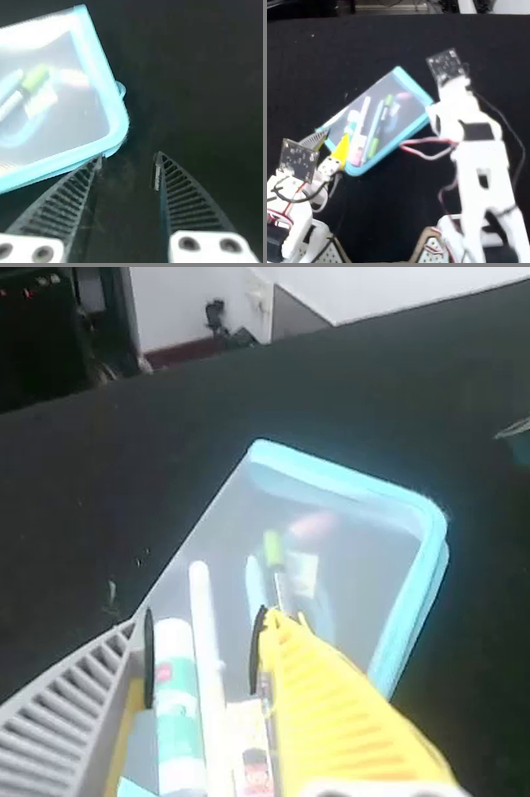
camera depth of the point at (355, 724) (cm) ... 9.5
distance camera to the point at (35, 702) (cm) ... 9.3
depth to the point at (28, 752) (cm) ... 8.2
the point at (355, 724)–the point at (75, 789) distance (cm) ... 4.3
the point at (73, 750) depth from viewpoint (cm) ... 8.6
